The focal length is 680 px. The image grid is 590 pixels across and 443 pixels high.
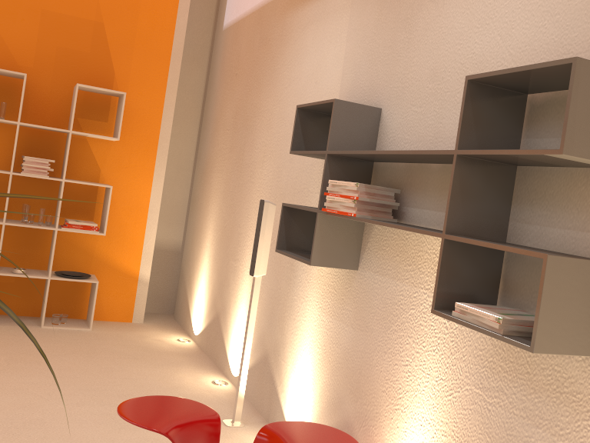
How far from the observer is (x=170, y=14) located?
6.11m

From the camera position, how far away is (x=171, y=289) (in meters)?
6.87

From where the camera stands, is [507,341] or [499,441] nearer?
[507,341]

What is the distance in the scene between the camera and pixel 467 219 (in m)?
2.25

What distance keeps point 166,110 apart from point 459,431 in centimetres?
449

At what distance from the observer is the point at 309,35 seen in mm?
4259

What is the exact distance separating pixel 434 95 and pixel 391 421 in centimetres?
137

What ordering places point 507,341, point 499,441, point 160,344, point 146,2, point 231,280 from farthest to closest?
point 146,2
point 160,344
point 231,280
point 499,441
point 507,341

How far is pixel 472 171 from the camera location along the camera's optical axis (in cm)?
224

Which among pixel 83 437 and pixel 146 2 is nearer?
pixel 83 437

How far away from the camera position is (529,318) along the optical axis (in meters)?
2.00

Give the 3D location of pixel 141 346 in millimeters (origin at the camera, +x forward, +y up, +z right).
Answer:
(5468, -988, -1215)

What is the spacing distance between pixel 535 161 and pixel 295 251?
1793mm

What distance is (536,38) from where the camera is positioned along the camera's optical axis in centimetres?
229

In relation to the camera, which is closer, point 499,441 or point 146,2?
point 499,441

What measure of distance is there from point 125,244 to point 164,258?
2.28ft

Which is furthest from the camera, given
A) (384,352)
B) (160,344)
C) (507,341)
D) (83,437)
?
(160,344)

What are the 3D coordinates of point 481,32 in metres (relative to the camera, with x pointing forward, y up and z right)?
(2.58, 0.73, 0.72)

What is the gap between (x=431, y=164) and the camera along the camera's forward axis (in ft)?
9.20

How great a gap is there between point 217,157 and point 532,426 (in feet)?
14.0

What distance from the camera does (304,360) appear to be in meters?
3.74

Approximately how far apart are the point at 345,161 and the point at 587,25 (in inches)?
53.3

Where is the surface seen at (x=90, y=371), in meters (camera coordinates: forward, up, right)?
(4.62, -1.00, -1.37)
